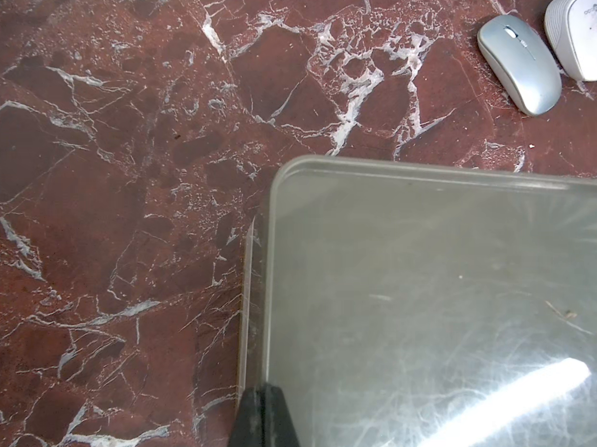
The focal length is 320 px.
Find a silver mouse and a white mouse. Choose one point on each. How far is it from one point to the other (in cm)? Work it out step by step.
Silver mouse: pixel (515, 51), depth ≈ 34.2 cm
White mouse: pixel (579, 25), depth ≈ 34.8 cm
Gap across the image ≈ 8.0 cm
Depth gap = 34.8 - 34.2 = 0.6 cm
Distance = sqrt(gap across the image^2 + depth gap^2) = sqrt(8.0^2 + 0.6^2) = 8.0 cm
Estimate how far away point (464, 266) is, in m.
0.129
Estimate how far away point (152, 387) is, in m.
0.291
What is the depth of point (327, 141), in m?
0.335
